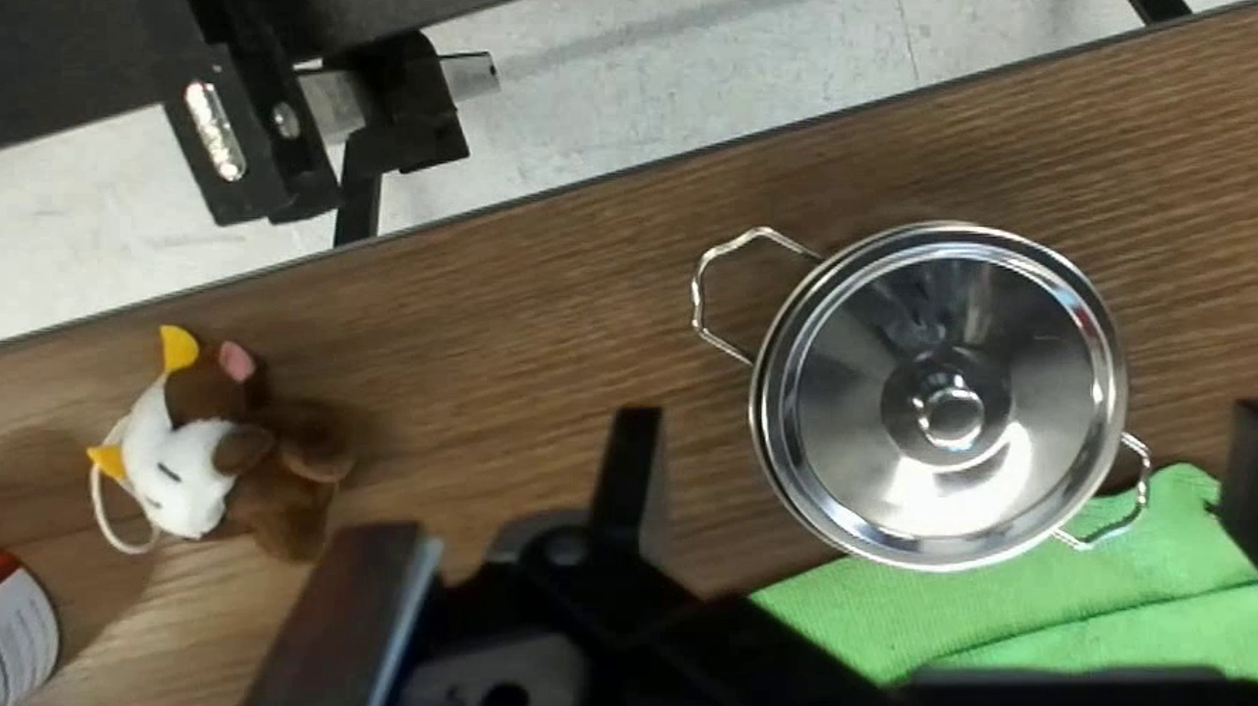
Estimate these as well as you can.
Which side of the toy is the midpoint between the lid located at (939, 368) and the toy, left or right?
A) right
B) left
A)
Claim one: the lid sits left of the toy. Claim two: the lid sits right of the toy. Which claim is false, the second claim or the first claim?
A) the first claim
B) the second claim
A)
